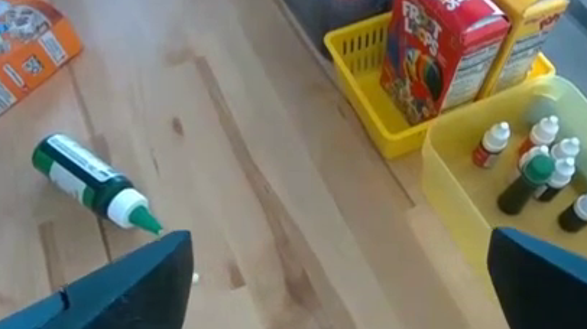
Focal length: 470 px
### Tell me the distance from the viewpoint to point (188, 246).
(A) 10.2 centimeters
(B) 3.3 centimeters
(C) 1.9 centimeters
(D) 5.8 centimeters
A

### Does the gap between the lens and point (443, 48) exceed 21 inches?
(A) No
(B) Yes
A

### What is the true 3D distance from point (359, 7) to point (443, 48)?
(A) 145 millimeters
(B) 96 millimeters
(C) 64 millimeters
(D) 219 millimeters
B

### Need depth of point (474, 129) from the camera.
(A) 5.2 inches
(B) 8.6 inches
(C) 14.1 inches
C

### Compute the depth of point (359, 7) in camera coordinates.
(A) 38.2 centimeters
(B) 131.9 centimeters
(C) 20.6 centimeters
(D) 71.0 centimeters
A

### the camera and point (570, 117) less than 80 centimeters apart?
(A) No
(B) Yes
B

